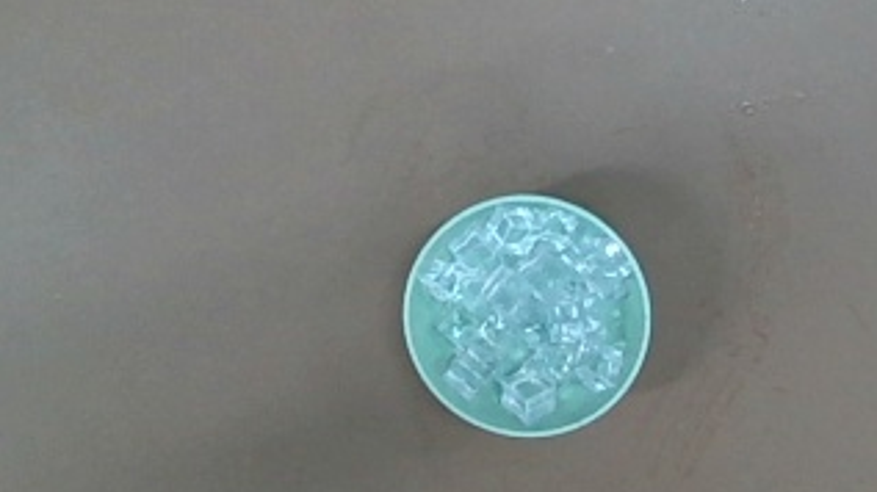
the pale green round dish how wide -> 0.133 metres
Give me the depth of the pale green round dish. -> 0.587 metres
